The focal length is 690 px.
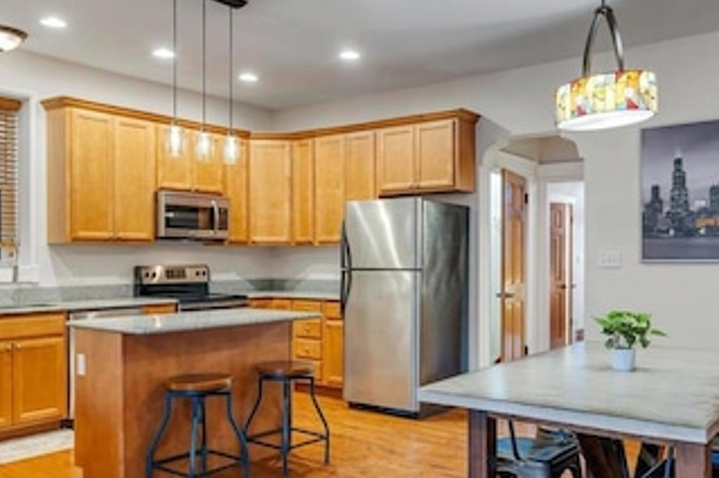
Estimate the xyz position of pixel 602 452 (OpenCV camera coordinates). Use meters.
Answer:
(1.01, 0.88, 2.76)

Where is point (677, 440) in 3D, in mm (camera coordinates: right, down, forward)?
(959, 607, 1995)

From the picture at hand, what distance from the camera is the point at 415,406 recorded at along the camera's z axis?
17.2ft

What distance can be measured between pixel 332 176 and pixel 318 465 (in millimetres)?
2961

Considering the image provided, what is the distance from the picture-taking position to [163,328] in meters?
3.49

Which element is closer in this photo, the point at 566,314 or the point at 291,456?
the point at 291,456

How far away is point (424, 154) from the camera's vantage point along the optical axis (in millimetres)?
5689

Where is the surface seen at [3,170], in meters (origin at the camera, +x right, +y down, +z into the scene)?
(-2.66, -0.51, 5.33)

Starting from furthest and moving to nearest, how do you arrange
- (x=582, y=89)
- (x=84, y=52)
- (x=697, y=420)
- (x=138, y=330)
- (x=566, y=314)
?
1. (x=566, y=314)
2. (x=84, y=52)
3. (x=138, y=330)
4. (x=582, y=89)
5. (x=697, y=420)

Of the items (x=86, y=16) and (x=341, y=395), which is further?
(x=341, y=395)

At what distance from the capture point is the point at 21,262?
17.4 feet

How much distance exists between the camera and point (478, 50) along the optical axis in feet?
16.5

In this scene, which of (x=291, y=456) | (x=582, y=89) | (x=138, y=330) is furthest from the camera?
(x=291, y=456)

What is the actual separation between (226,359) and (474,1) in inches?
101

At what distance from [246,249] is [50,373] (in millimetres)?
2538

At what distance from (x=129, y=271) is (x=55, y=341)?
46.9 inches

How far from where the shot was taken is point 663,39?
4.69 metres

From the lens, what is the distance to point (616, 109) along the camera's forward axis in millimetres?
2604

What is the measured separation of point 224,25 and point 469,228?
255 centimetres

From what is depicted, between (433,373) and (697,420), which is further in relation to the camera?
(433,373)

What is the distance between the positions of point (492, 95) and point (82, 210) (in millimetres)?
3352

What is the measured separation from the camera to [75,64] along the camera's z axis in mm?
5623

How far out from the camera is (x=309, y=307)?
621 cm
